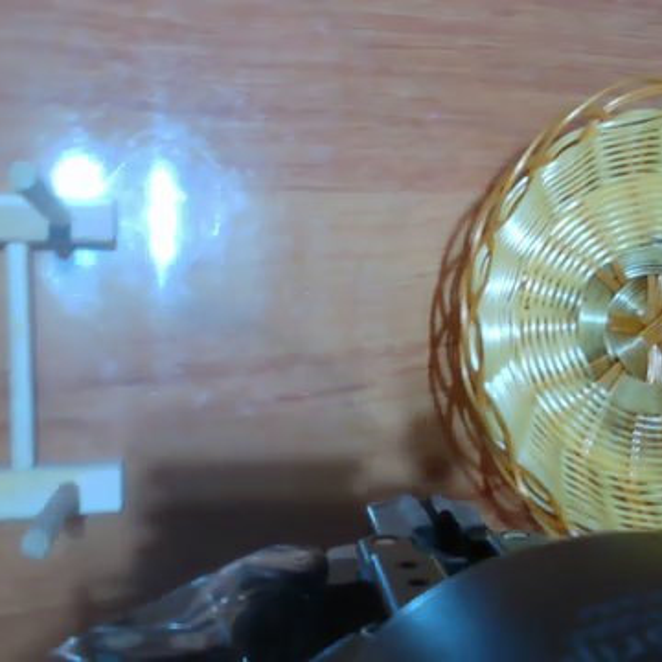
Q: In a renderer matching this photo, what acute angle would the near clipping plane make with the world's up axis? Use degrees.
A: 78
